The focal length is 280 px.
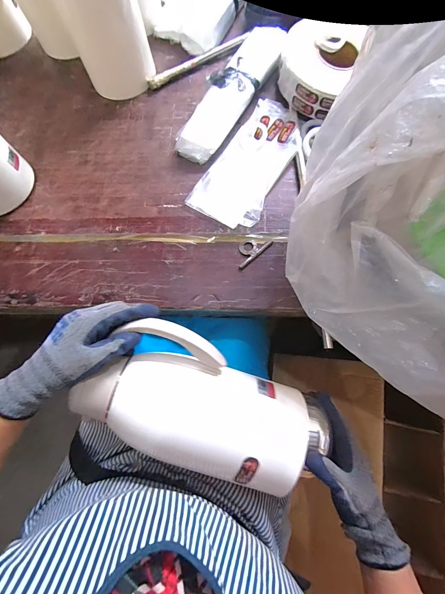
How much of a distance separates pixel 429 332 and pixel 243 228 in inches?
12.48

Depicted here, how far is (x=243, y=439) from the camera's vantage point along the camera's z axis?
0.337 meters

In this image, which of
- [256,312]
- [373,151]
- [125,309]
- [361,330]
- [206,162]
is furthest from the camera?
[206,162]

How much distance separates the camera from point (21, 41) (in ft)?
2.072

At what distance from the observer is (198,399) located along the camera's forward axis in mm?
353

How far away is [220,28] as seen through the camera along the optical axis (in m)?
0.596

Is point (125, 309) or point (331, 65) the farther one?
point (331, 65)

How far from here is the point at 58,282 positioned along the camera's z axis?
475 millimetres

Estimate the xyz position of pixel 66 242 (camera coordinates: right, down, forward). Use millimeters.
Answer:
(-276, -96, 501)

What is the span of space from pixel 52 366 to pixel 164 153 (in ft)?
1.416

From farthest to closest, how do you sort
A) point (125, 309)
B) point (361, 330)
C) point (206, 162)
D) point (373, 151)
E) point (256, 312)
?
point (206, 162), point (256, 312), point (125, 309), point (361, 330), point (373, 151)

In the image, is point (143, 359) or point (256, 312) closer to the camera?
point (143, 359)

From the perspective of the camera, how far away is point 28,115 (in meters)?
0.573

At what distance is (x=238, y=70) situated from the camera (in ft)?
1.772

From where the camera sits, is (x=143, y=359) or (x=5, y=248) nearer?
(x=143, y=359)

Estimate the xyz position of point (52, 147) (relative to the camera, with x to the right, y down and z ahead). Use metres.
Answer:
(-0.328, -0.288, 0.547)

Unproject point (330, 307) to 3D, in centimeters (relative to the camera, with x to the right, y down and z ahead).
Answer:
(11.7, 1.2, 30.6)

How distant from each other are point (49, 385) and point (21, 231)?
350mm

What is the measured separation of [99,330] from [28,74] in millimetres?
663

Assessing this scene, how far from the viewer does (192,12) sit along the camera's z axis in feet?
2.035

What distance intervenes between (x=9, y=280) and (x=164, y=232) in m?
0.271

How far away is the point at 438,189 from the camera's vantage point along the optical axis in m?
0.276

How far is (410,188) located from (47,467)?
0.578m
